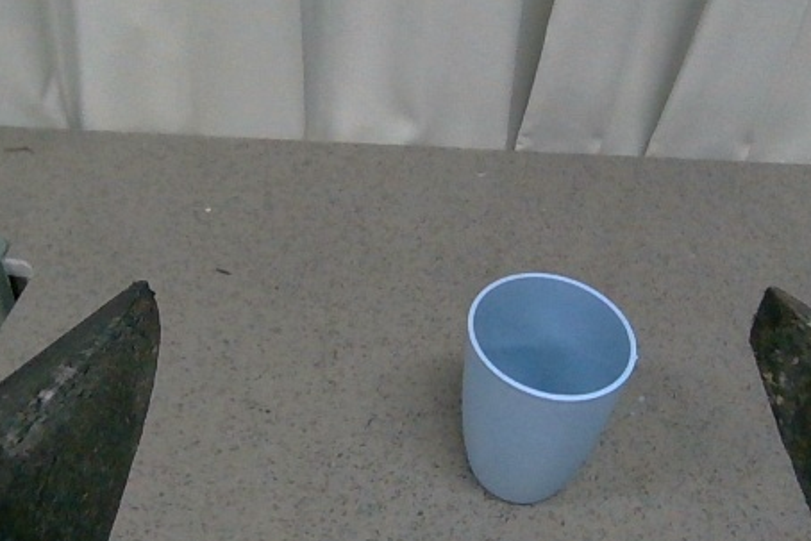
- the cup vertical misalignment, end effector frame: down: 8.1in
- the cup distance along gripper axis: 8.1in
- lateral correction for the cup: right: 3.1in
